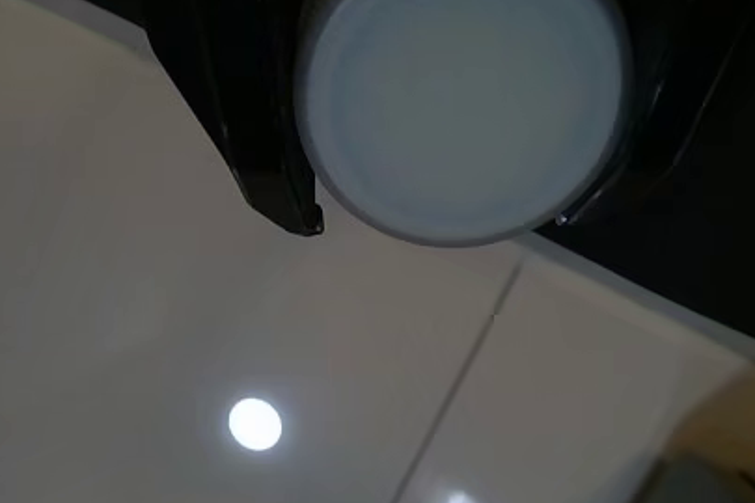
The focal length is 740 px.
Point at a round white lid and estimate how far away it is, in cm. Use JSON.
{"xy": [463, 69], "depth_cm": 7.2}
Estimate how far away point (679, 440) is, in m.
0.727
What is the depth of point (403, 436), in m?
0.736
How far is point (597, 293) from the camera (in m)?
0.704
